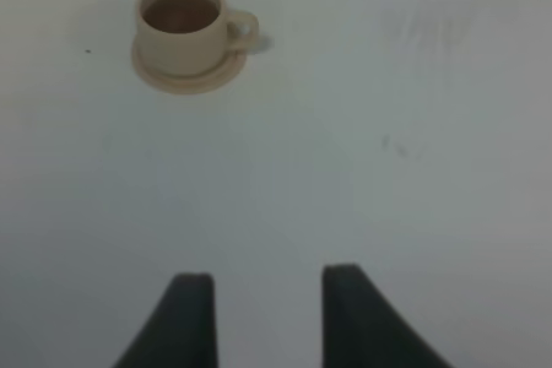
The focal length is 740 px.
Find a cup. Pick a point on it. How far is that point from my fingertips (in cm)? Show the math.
Where the fingertips would meet: at (261, 307), depth: about 12.0 cm
Cup: at (195, 52), depth: about 43.9 cm
Forward = object depth - fingertip depth = 43.9 - 12.0 = 31.9 cm
Right of the fingertips: about -2.7 cm
Down from the fingertips: about -7.0 cm
Total distance = sqrt(forward^2 + right^2 + down^2) = sqrt(31.9^2 + (-2.7)^2 + (-7.0)^2) = 32.8 cm
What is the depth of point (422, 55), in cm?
47.6
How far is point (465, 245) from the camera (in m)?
0.389
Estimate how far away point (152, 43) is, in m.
0.436
